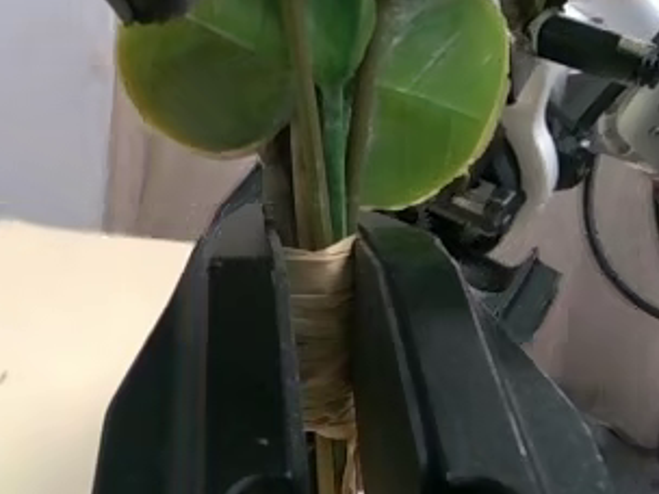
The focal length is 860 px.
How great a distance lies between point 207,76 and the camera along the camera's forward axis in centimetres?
8.9

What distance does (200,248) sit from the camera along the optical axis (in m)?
0.088

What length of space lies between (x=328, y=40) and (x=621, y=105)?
28.7 cm

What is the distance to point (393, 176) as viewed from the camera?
95 mm

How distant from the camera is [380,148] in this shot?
0.094 m

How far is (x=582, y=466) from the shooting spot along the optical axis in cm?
6.9

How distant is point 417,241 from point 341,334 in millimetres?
13

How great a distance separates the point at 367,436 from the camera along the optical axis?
0.083 metres

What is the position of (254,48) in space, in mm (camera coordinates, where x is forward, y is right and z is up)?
(87, -8, 21)

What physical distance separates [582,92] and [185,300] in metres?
0.276

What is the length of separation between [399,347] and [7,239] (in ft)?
2.285

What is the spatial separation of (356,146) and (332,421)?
0.030m

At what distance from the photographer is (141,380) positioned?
0.225 ft

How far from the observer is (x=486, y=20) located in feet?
0.310

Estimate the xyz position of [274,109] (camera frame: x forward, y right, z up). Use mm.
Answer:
(89, -6, 14)

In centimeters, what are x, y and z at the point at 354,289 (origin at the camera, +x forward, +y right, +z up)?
(9.4, 0.2, -0.4)

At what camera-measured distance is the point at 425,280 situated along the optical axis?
0.085 meters
